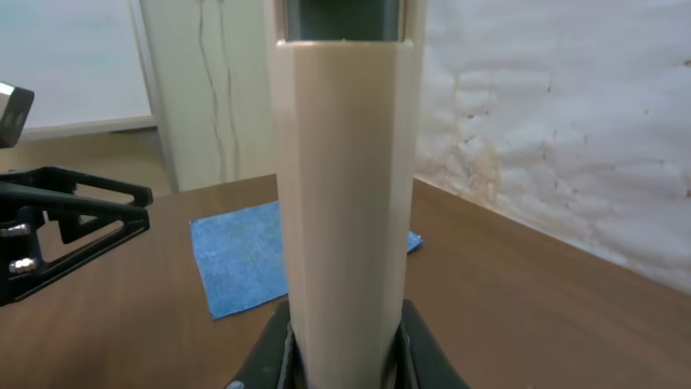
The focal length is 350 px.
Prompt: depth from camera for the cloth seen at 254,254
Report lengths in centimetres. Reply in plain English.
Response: The distance between the lens and the cloth seen at 254,254 is 54.3 cm.

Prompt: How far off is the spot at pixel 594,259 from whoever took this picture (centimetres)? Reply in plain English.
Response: In this image, the depth of the spot at pixel 594,259 is roughly 48.4 cm.

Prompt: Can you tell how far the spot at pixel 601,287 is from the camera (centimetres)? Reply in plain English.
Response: Relative to the camera, the spot at pixel 601,287 sits at a depth of 42.7 cm.

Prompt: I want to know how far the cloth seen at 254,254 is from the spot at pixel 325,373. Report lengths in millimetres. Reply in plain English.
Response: The 3D distance between the cloth seen at 254,254 and the spot at pixel 325,373 comes to 492 mm.

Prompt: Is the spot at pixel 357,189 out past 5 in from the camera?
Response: no

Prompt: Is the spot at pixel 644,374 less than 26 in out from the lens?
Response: yes

